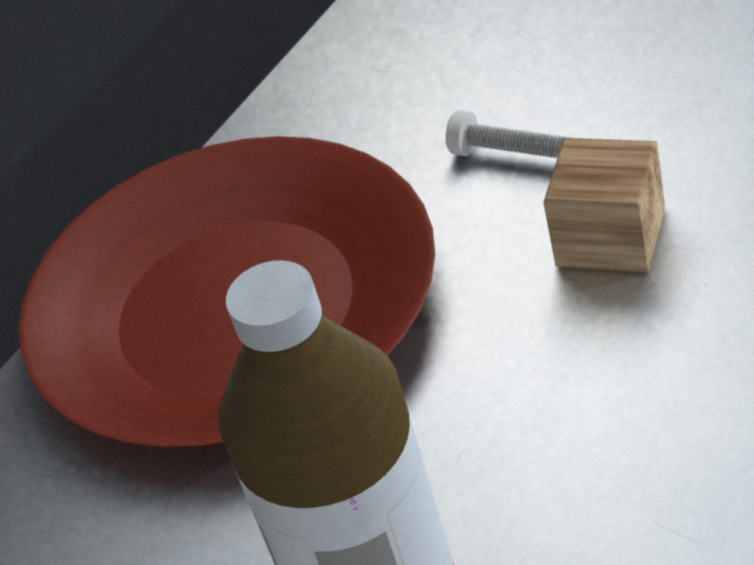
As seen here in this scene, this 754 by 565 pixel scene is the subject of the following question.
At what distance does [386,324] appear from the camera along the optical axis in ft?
2.64

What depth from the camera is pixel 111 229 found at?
0.89 metres

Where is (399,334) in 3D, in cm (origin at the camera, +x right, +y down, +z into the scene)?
(1.0, 2.3, 79.2)

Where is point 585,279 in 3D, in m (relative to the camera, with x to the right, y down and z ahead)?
(0.098, -0.001, 0.823)

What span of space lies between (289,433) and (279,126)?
376 mm

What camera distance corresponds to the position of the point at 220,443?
798 millimetres

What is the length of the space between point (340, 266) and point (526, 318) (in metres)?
0.10

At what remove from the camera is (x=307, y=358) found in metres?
0.59

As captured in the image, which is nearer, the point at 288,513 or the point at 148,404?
the point at 288,513

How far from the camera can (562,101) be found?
91.6 centimetres

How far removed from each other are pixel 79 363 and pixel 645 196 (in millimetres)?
277

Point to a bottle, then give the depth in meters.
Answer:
(322, 433), 0.601 meters

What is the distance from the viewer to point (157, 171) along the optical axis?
2.985ft

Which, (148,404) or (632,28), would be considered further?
(632,28)

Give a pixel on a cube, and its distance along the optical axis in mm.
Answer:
(605,204), 793 mm

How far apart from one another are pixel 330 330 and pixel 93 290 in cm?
29.6

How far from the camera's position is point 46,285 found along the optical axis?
868mm

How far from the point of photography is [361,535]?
63.2 centimetres

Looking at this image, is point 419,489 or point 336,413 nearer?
point 336,413
